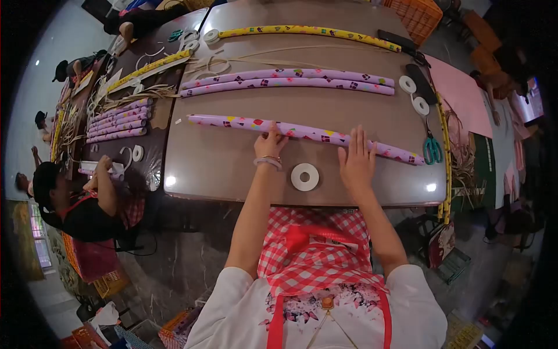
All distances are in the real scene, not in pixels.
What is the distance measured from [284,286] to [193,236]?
4.402 feet

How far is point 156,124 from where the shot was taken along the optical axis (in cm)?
54.1

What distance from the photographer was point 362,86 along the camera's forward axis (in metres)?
0.434

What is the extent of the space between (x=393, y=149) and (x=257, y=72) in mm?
445

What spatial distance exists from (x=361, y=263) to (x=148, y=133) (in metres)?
0.849

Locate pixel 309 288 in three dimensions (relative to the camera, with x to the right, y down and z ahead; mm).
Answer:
(47, 174, 232)

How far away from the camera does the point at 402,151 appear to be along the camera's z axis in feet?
1.302

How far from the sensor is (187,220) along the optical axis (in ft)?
3.975

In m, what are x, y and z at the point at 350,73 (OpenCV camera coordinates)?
(0.213, -0.301, 0.439)

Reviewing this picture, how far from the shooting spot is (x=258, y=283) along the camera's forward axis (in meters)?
0.290

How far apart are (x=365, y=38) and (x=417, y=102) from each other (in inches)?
11.38

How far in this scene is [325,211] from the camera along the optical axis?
0.548 m

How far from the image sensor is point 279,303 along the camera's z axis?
0.688 feet

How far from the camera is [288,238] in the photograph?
51.8 centimetres

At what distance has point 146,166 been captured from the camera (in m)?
0.540

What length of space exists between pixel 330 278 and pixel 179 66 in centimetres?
84.6

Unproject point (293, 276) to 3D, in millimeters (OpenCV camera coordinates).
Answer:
(26, 177, 275)

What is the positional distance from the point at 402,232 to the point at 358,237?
95.8cm
